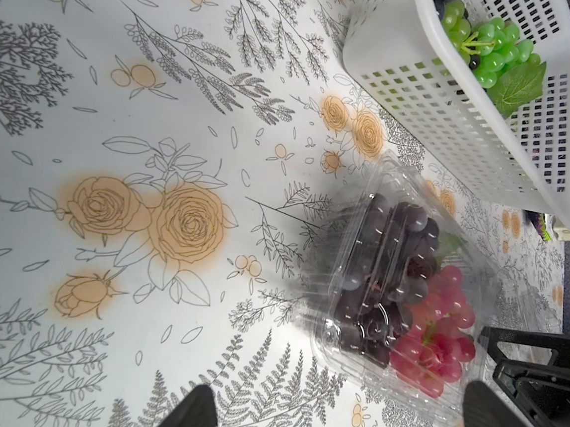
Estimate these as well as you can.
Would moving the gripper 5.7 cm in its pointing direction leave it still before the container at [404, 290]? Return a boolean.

true

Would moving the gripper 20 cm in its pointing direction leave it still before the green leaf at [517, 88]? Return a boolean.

true

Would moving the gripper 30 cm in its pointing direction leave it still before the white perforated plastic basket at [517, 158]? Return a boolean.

false

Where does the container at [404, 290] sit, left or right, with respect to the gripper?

right

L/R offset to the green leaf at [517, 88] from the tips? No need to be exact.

About 23 cm to the right.

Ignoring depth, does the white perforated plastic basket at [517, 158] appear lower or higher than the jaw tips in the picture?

The white perforated plastic basket at [517, 158] is higher in the picture.

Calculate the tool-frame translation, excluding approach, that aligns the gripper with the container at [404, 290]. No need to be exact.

It's 5 cm to the right and 6 cm down.

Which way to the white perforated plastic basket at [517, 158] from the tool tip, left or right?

From what I can see, right.

